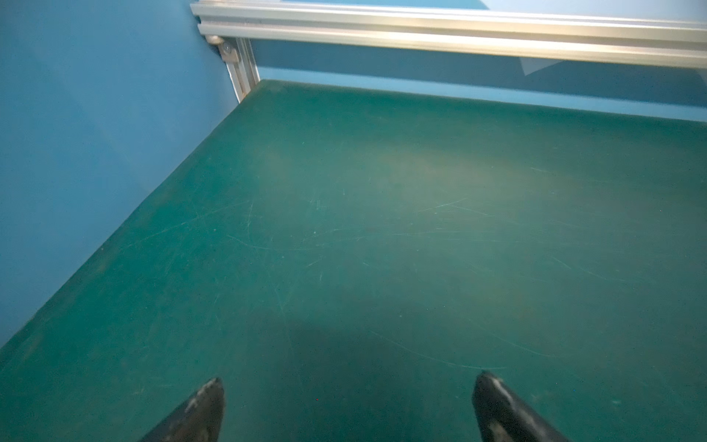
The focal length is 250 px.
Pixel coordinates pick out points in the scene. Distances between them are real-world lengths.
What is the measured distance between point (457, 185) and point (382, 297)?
0.457 ft

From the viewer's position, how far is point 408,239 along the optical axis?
0.21m

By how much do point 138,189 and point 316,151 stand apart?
189 millimetres

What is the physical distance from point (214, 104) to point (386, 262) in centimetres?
32.7

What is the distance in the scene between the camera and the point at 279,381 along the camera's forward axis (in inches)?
5.97

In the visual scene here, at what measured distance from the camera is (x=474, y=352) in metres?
0.16

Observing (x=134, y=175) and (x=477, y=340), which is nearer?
(x=477, y=340)

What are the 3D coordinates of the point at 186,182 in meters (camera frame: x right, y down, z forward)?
(-0.168, -0.058, 0.256)

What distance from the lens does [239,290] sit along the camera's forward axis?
0.613 ft

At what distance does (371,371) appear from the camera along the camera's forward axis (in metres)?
0.15

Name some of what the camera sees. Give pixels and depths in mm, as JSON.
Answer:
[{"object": "blue wall", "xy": [96, 133], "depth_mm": 229}, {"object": "aluminium rail", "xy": [458, 32], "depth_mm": 263}]

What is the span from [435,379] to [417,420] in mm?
24

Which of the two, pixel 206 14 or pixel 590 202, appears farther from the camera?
pixel 206 14

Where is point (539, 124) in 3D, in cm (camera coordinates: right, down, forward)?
(23.6, -13.7, 30.6)

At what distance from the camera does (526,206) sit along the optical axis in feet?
0.75

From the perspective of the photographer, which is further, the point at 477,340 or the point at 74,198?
the point at 74,198

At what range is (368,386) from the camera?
0.15 metres

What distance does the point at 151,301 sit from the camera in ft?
0.60
